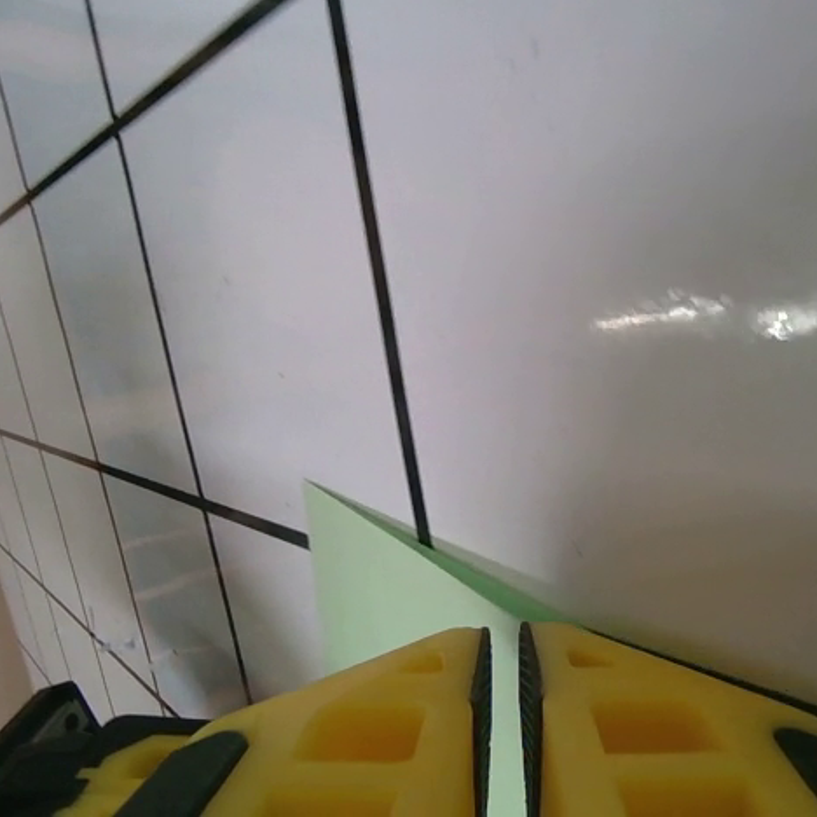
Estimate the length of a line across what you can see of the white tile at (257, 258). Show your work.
Real size ≈ 9.3 cm
Edges: (223, 57), (302, 523)
Apparent size = √((302 - 223)² + (523 - 57)²) = 473 px
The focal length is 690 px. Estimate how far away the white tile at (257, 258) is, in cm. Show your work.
Distance = focal length × real size / apparent size = 690 × 9.3 / 473 = 13.6 cm
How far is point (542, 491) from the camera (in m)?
0.095
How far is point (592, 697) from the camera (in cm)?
6.9
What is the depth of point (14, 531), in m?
0.459
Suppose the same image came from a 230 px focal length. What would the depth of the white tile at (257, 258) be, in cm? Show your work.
Distance = focal length × real size / apparent size = 230 × 9.3 / 473 = 4.5 cm
